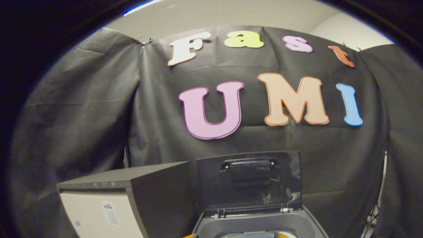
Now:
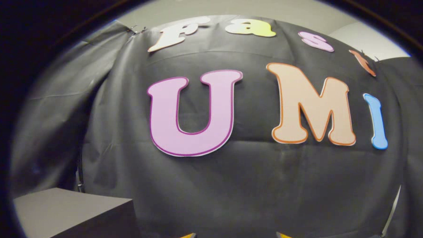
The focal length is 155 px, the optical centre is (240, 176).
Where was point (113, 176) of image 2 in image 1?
[159, 157]
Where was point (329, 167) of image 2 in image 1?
[308, 139]
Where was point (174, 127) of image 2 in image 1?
[203, 121]
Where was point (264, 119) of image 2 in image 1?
[260, 112]
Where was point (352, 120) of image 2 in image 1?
[324, 106]
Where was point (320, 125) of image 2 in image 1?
[297, 112]
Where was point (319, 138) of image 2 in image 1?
[297, 120]
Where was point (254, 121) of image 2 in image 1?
[254, 114]
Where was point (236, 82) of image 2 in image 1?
[239, 89]
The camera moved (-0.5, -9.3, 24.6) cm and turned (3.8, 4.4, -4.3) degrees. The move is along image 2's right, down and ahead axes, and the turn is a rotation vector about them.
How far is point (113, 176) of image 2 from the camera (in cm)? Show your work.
Match in image 1: (159, 157)
Lens distortion: too large to triangulate
Depth ≈ 40.8 cm
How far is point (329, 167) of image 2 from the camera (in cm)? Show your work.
Match in image 1: (308, 139)
Lens distortion: too large to triangulate
Depth ≈ 42.6 cm
